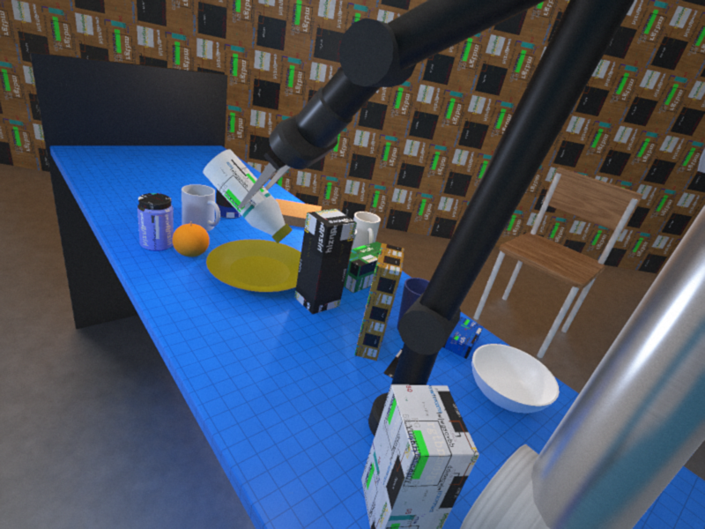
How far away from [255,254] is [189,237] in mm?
153

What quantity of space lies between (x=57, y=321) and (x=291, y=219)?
4.103ft

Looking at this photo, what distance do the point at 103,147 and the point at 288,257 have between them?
92.6 cm

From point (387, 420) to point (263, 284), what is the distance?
19.31 inches

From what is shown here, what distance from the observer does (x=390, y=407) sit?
0.444 meters

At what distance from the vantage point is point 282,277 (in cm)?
90.5

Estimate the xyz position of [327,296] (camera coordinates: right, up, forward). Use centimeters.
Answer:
(-5.0, -6.4, 81.5)

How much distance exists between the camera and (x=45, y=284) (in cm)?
190.2

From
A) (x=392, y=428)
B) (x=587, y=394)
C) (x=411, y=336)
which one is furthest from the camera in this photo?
(x=411, y=336)

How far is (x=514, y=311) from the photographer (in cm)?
249.2

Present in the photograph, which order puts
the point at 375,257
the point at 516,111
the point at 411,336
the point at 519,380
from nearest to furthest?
the point at 516,111, the point at 411,336, the point at 519,380, the point at 375,257

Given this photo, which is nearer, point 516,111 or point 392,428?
point 516,111

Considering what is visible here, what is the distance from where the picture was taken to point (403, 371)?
53.9 centimetres

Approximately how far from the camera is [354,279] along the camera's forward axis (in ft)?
2.937

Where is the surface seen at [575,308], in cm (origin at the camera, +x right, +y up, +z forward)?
(125.0, -24.5, 231.6)

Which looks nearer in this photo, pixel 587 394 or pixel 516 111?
pixel 587 394

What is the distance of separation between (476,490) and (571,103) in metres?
0.477

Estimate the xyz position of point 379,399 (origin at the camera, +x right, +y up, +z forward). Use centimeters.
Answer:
(3.9, -19.8, 60.5)

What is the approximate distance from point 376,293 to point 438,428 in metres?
0.287

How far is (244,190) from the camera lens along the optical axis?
567 millimetres

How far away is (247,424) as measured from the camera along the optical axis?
567mm

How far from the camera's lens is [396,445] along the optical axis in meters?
0.419

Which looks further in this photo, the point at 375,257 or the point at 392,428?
the point at 375,257
